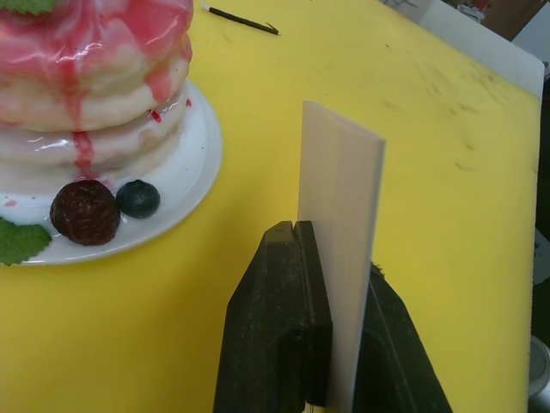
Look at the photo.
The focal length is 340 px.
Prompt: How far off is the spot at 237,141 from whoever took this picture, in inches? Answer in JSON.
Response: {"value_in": 6.5}

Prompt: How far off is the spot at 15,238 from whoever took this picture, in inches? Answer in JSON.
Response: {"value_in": 3.6}

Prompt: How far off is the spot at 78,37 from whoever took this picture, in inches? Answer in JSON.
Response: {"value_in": 2.9}

